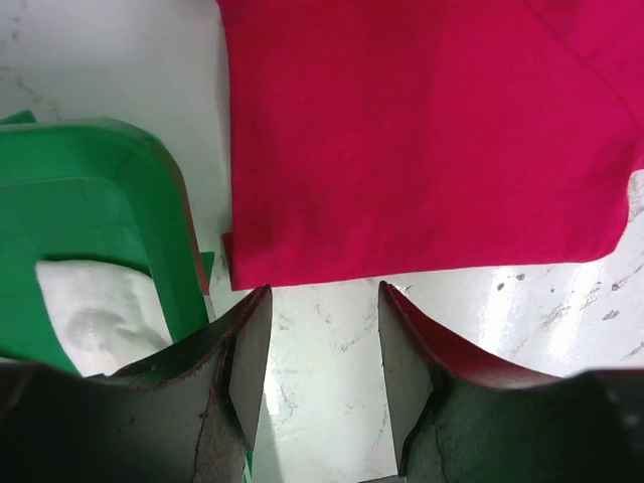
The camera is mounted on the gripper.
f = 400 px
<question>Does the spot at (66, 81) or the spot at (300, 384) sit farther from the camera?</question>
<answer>The spot at (300, 384).</answer>
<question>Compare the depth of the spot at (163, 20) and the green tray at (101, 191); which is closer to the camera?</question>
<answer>The spot at (163, 20).</answer>
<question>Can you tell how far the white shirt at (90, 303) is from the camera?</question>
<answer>Around 16.4 centimetres.</answer>
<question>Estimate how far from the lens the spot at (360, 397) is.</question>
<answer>Around 24.8 centimetres.</answer>
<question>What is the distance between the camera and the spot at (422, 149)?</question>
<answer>Around 16.3 centimetres.</answer>
